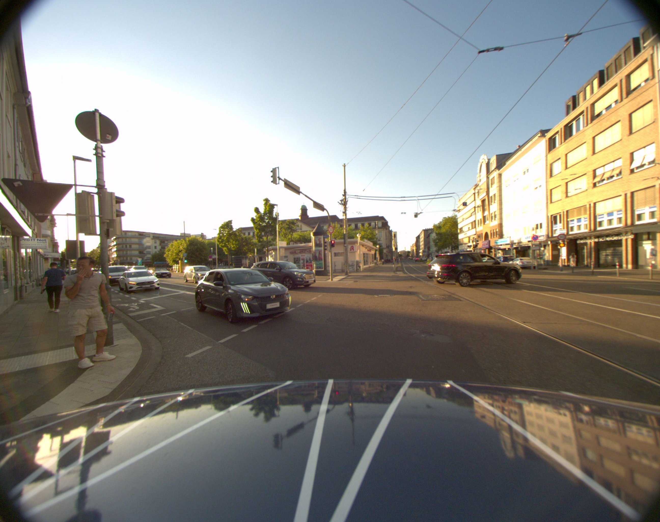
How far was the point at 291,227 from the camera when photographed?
148ft

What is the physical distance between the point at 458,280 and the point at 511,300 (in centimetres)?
272

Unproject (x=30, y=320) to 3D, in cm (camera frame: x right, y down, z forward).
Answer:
(-998, 189, 768)

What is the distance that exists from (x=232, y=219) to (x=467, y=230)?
5940cm

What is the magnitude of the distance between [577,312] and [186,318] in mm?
11740

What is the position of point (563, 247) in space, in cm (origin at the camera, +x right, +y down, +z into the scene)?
(2638, -181, 2631)

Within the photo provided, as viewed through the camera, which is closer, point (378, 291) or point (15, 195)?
point (15, 195)

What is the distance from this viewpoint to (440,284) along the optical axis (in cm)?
1107

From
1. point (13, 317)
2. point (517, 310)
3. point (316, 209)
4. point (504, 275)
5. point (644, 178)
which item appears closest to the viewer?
point (517, 310)

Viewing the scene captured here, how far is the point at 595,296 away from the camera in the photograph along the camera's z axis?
875cm

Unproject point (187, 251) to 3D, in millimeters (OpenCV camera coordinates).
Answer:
(-28680, -2439, 46347)

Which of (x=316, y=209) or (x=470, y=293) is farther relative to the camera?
(x=316, y=209)

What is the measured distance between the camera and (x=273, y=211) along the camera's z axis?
24.2 meters

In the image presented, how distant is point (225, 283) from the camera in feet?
22.4

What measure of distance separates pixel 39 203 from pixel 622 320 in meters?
12.6

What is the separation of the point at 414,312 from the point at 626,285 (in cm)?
1305

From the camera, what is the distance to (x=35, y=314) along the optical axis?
28.9ft

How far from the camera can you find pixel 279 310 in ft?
20.8

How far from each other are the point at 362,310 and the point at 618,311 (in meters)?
7.12

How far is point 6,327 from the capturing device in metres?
6.82

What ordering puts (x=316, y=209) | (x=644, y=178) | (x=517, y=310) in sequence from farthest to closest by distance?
1. (x=644, y=178)
2. (x=316, y=209)
3. (x=517, y=310)

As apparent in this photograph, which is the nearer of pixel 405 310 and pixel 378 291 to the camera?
pixel 405 310

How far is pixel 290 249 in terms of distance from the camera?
3610 centimetres
